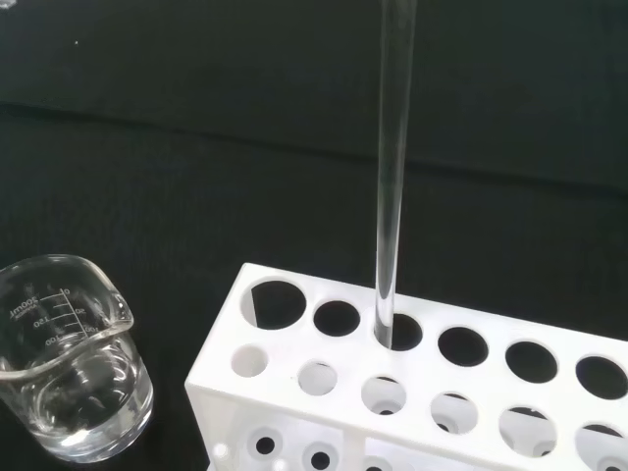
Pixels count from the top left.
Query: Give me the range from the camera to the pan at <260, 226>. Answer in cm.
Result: can't see any pan
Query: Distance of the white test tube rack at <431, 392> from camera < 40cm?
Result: yes
